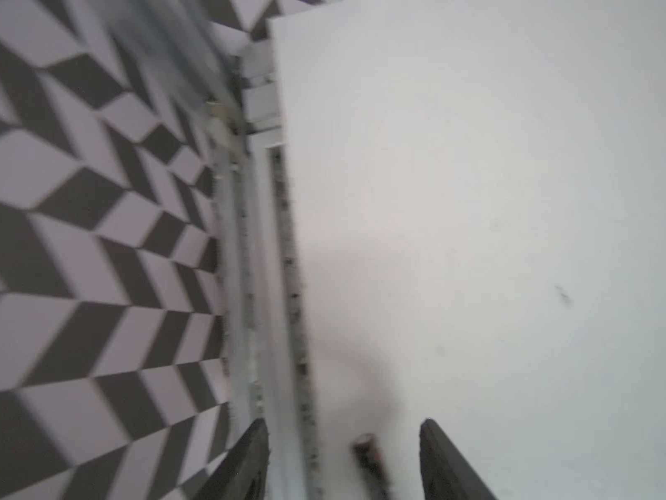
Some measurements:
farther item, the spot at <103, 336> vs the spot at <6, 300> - the spot at <103, 336>
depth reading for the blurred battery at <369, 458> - 107 millimetres
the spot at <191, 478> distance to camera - 135 millimetres
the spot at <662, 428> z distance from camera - 93 millimetres
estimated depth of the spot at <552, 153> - 127 millimetres
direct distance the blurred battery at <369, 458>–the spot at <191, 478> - 95 millimetres
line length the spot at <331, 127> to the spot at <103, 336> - 137 millimetres
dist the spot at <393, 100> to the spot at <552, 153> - 76 millimetres
